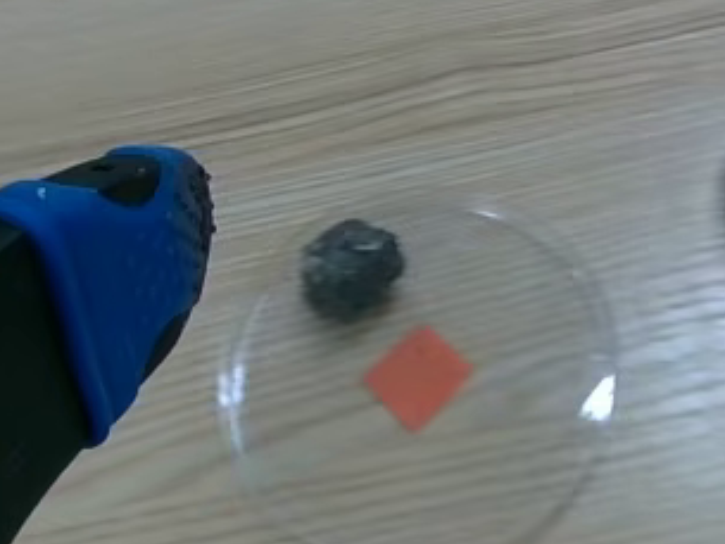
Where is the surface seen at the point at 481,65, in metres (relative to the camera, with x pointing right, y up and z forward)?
(0.034, 0.059, 0.262)

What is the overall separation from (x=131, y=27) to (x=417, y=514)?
0.569 ft

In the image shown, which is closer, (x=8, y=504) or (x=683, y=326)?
(x=8, y=504)

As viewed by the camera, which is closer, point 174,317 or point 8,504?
point 8,504

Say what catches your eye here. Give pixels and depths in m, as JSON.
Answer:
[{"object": "mineral", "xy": [352, 267], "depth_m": 0.215}]

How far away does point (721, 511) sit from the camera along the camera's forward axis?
19.5 cm

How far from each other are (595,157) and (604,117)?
0.014 m

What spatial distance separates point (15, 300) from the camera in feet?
0.284

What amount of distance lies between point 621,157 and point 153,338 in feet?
0.540

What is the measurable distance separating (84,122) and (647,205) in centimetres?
16.0

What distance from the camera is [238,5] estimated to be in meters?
0.289

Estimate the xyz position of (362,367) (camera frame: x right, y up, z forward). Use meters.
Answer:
(0.001, -0.022, 0.227)

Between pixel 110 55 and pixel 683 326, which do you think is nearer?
pixel 683 326

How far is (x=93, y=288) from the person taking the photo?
3.74 inches

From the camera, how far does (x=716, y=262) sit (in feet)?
0.723

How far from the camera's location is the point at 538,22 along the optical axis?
26.5cm

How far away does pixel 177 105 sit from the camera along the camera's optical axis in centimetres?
27.4

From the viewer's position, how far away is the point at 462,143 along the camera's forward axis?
250 mm
